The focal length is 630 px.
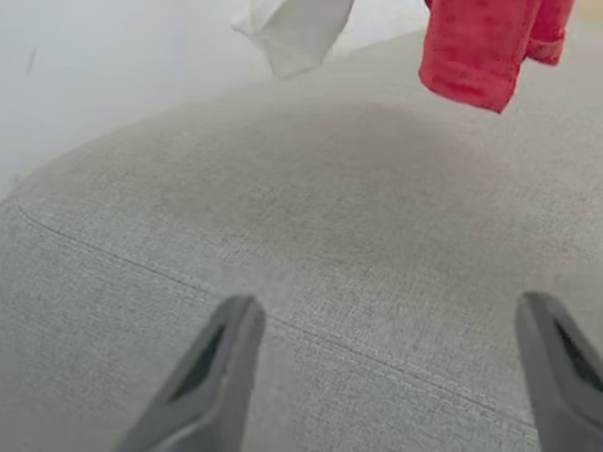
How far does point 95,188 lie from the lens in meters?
0.40

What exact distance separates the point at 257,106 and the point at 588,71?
1.184 feet

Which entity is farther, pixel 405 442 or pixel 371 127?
pixel 371 127

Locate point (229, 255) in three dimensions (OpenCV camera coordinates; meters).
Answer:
(-0.038, 0.016, 0.346)

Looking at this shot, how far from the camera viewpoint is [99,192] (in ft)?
1.30

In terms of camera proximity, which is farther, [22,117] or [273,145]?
[22,117]

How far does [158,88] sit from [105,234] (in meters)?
0.36

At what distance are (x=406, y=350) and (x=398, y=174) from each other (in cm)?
13.9

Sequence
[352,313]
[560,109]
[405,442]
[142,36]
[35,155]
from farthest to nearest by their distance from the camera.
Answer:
1. [142,36]
2. [35,155]
3. [560,109]
4. [352,313]
5. [405,442]

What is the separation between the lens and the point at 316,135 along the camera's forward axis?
0.44 m

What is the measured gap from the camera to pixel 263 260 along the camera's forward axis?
13.40 inches

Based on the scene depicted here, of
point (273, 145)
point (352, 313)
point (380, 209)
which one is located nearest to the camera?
point (352, 313)

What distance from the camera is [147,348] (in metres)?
0.34

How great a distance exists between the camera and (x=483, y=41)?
0.27m

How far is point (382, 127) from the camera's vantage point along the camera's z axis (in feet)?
1.51

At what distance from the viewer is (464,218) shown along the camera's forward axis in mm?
361

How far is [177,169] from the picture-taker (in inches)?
15.94

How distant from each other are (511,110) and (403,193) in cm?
17.9

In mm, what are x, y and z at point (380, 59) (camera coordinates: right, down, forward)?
(80, -166, 633)

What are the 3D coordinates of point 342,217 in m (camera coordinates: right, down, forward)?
(0.024, -0.005, 0.361)

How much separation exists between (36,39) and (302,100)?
8.98 inches

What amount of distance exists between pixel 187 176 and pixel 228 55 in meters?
0.41

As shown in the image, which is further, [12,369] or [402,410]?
[12,369]
